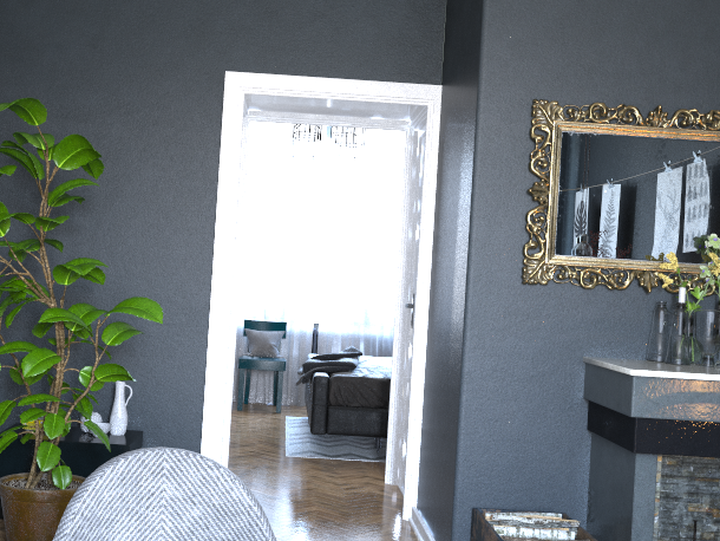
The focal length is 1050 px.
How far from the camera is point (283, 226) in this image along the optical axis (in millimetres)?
10003

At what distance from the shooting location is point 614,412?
4084 millimetres

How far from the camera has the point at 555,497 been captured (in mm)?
4414

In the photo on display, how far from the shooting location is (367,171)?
33.1ft

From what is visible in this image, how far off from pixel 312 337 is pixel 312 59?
4.89 meters

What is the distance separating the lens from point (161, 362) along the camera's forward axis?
5.43 metres

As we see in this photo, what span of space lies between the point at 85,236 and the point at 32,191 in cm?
36

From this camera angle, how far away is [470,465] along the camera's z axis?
439cm

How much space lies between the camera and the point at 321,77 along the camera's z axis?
5497mm

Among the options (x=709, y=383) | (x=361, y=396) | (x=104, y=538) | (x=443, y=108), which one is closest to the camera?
(x=104, y=538)

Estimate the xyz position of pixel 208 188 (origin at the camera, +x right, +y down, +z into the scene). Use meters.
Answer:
(-0.80, -0.43, 5.45)

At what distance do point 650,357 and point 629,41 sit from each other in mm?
1320

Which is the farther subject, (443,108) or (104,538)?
(443,108)

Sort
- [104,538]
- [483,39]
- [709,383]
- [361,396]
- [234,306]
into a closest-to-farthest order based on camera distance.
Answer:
[104,538], [709,383], [483,39], [234,306], [361,396]

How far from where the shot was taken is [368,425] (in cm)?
723

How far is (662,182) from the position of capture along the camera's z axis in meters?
4.43

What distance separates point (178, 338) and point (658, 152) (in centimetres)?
255

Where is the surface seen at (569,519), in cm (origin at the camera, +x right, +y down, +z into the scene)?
(84, 100, 426)

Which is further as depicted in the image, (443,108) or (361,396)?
(361,396)

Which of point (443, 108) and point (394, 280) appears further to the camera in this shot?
point (394, 280)

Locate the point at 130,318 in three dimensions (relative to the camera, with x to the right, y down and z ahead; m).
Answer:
(-1.20, 0.25, 5.42)

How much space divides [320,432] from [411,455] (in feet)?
5.93

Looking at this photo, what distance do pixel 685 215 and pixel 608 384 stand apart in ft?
2.78
